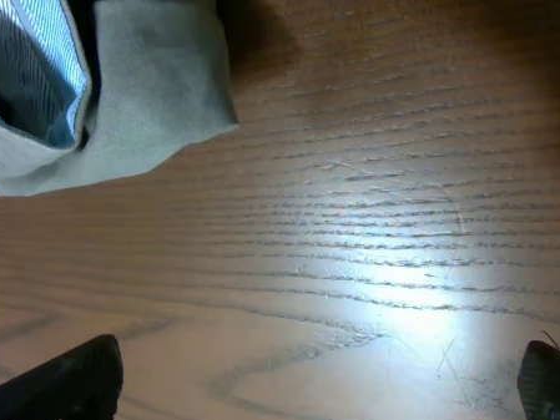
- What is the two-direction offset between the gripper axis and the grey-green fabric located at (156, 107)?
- 4.9 cm left, 5.2 cm up.
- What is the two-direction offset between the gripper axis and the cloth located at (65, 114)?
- 7.9 cm left, 5.0 cm up.
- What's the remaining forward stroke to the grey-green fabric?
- 5.0 cm.
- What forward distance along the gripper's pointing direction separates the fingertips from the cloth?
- 5.4 cm.
